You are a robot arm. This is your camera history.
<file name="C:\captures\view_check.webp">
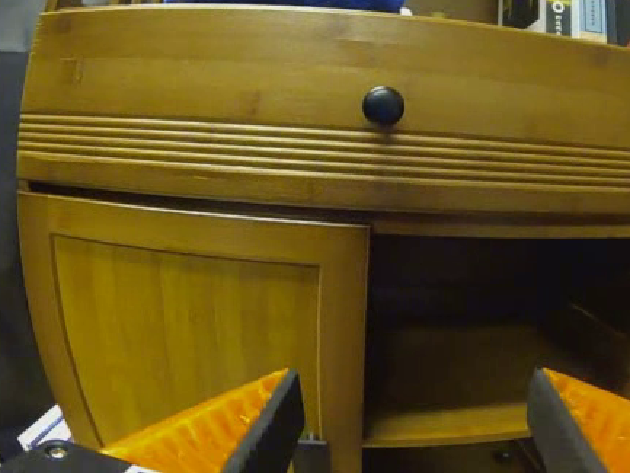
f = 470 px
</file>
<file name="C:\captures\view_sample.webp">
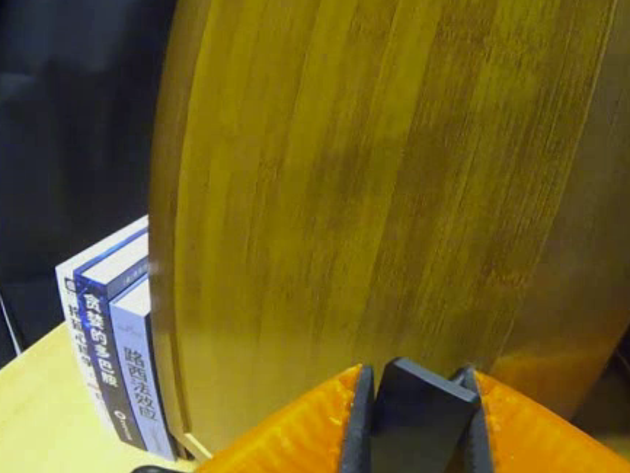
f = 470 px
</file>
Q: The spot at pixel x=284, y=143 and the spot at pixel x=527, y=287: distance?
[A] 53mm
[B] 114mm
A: B
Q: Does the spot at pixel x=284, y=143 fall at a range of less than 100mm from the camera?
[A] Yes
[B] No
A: B
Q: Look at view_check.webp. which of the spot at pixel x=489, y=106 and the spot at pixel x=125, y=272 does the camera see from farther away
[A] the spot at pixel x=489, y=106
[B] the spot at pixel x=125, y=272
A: B
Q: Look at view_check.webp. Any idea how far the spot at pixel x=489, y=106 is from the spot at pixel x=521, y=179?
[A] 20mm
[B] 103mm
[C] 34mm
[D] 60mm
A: D
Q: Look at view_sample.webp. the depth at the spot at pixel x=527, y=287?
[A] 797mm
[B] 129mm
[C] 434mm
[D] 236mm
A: B
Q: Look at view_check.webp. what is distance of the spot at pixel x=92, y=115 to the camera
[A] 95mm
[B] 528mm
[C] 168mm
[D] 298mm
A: D
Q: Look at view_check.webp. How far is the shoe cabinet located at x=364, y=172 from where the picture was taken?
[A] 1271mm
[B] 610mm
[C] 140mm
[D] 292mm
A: D
